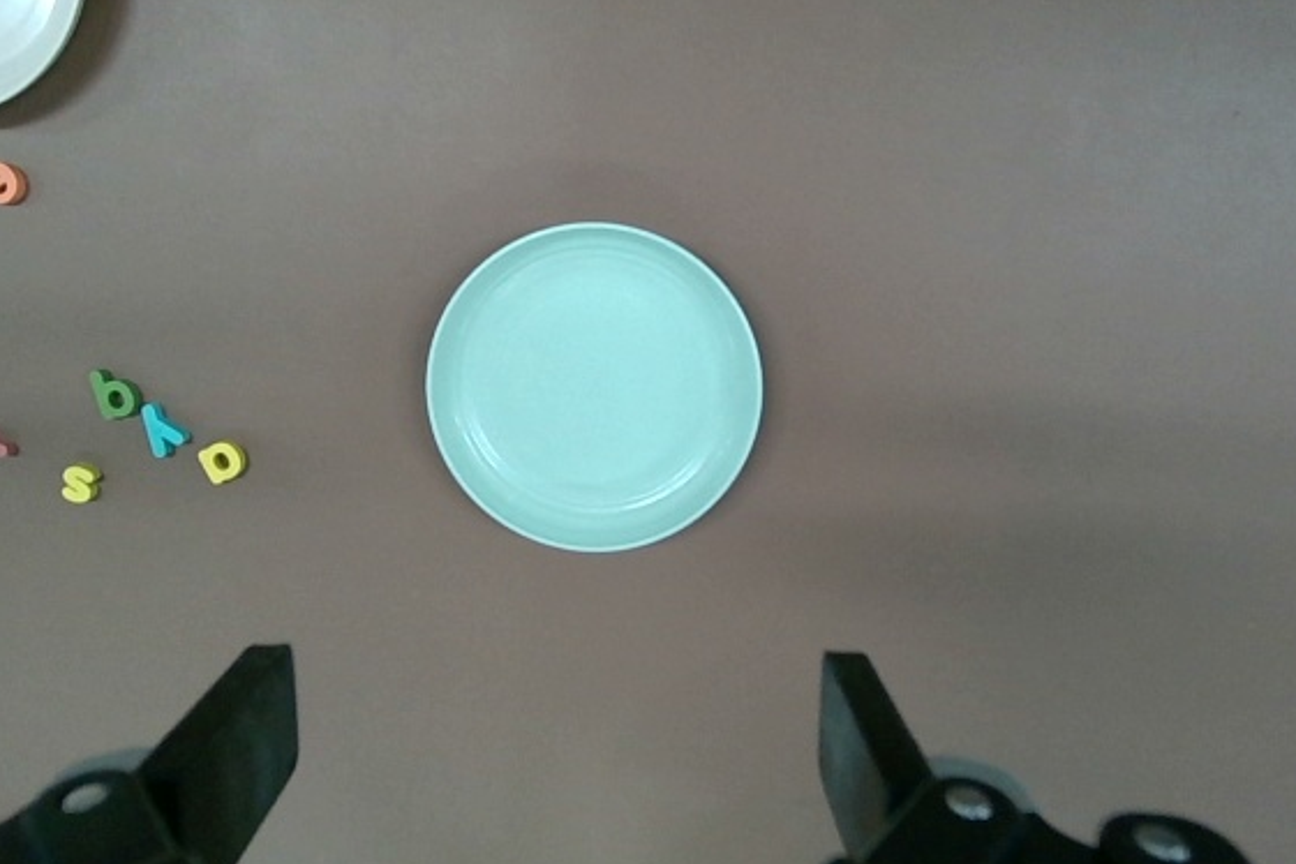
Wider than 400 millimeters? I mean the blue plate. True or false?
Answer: false
